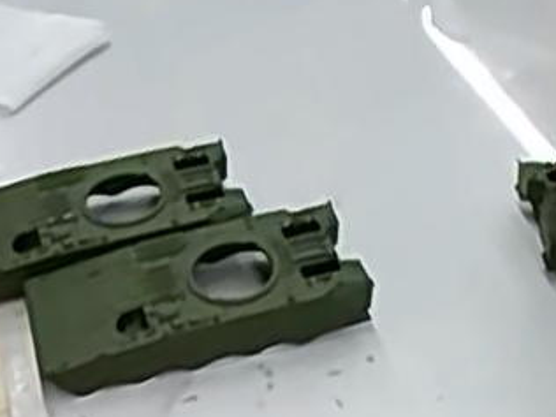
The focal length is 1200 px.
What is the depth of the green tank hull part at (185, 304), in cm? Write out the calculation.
Edge pixels: (34, 347), (365, 269)
Actual size ≈ 11.0 cm
Size in pixels = sqrt((365 - 34)^2 + (347 - 269)^2) = 340 px
Distance from the camera = focal length * actual size / size in pixels = 1200 * 11.0 / 340 = 38.8 cm
